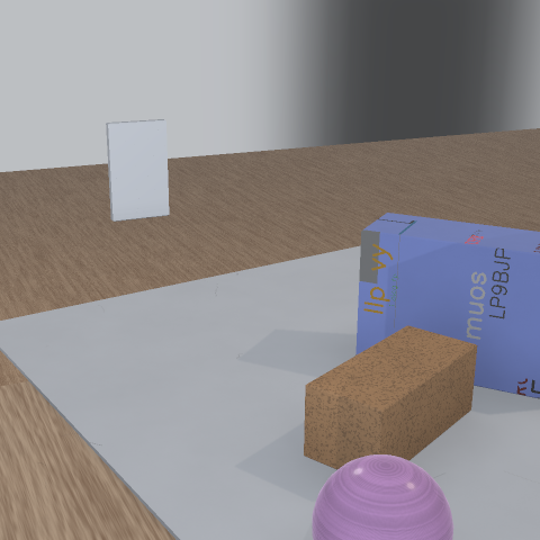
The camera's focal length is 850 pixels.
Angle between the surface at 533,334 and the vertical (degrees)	0
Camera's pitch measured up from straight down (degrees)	71
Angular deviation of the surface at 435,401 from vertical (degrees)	0
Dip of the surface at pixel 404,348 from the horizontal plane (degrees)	0
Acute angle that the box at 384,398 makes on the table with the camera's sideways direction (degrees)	51
